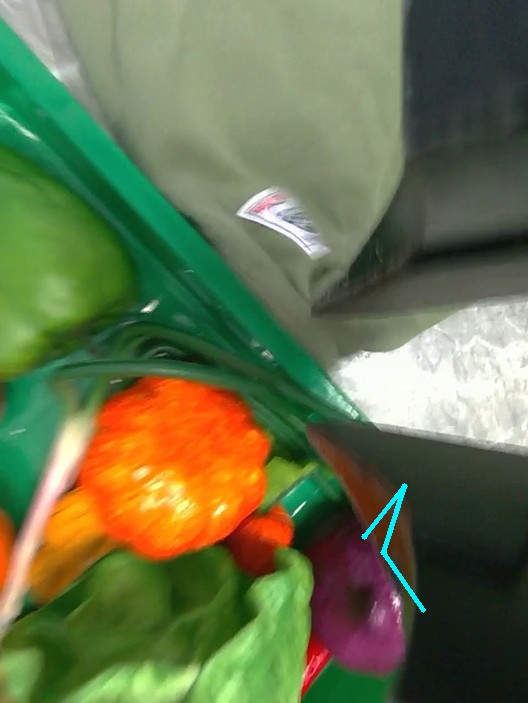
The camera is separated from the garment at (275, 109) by 216 mm.
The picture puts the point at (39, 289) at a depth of 150 mm.
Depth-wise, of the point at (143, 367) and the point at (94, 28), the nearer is the point at (143, 367).
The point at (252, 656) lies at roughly 147 mm from the camera.
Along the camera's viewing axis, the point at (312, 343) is 240 mm out.
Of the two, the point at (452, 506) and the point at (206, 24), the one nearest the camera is the point at (452, 506).
